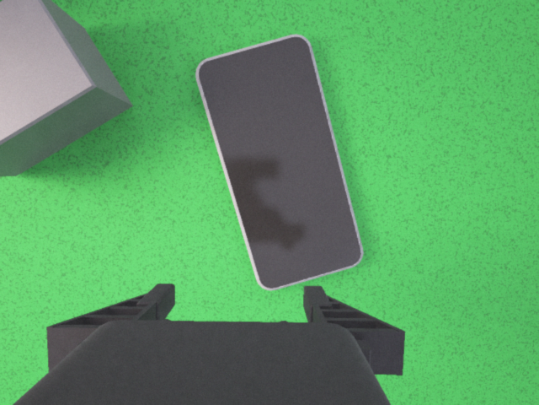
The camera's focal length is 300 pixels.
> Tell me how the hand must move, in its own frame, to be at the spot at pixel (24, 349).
left 144 mm; down 57 mm; forward 54 mm
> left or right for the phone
right
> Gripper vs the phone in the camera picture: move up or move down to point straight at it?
up
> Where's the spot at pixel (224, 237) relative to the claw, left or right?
left
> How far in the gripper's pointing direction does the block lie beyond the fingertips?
8 mm
